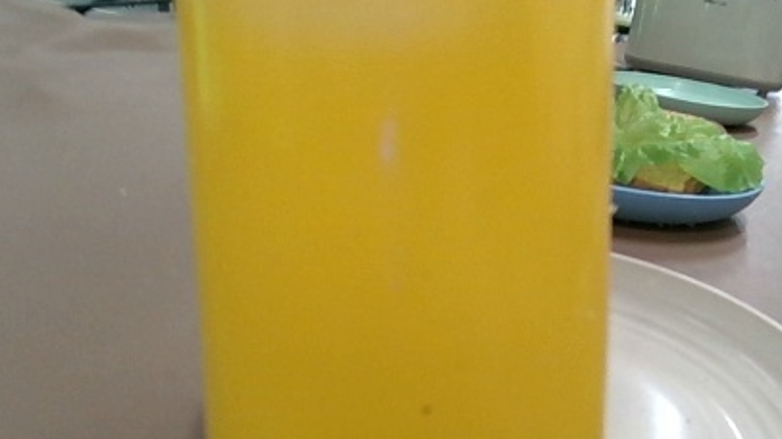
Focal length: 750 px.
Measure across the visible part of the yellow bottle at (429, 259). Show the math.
True size ≈ 4.5 cm
Opposite edges: (199, 259), (605, 259)
Apparent size = 605 − 199 = 406 px
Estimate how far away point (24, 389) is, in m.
0.23
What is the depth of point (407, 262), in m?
0.08
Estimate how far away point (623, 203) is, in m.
0.44
